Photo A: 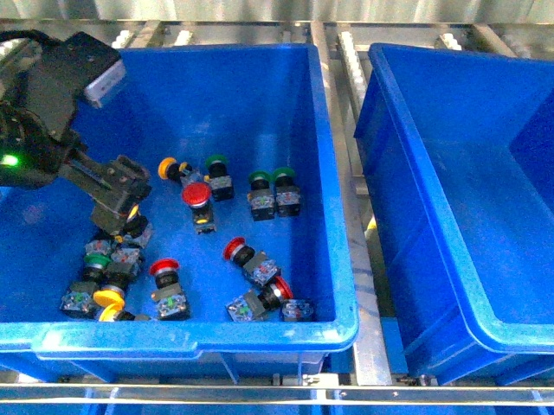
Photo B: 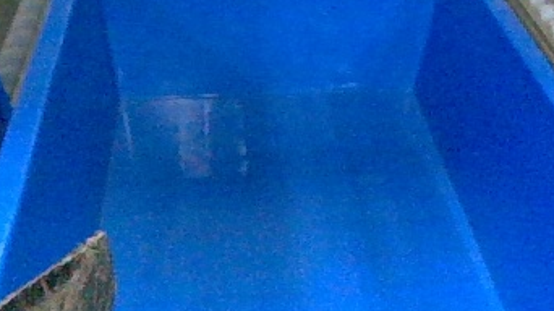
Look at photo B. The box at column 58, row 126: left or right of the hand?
Left.
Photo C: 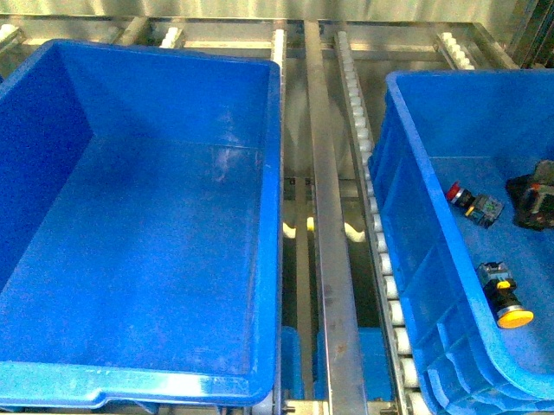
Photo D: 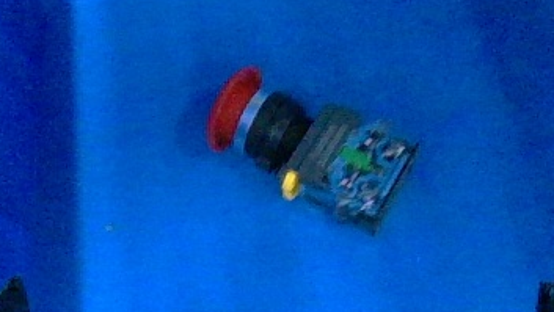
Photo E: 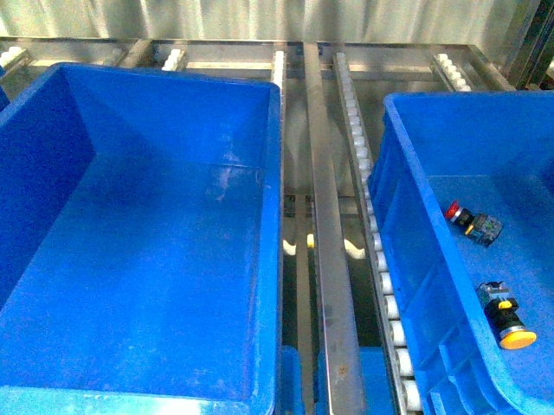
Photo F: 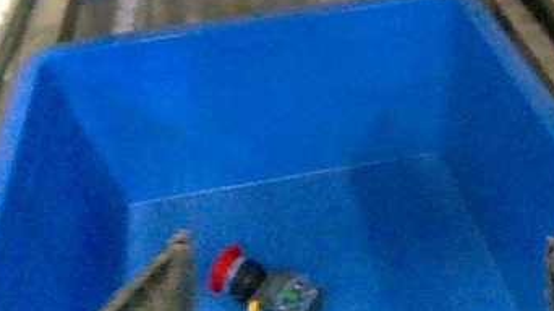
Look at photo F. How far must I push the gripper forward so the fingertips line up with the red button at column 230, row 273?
Roughly 27.5 centimetres.
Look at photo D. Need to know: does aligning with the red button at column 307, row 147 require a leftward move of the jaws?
No.
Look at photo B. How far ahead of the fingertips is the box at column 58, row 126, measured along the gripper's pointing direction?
Roughly 29.4 centimetres.
